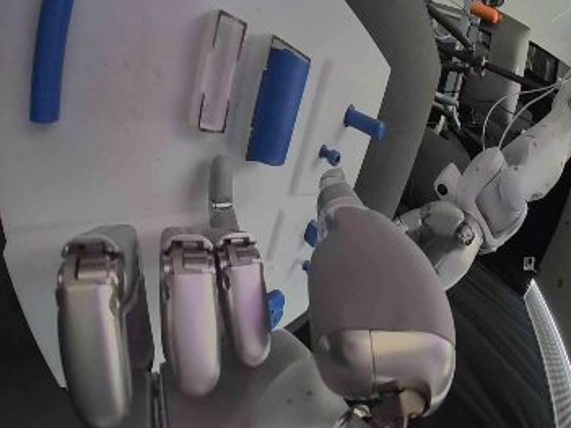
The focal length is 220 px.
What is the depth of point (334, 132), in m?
0.222
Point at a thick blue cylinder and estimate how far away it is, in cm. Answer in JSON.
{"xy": [283, 83], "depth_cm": 12.3}
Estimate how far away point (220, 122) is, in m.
0.126
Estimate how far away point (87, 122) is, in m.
0.084
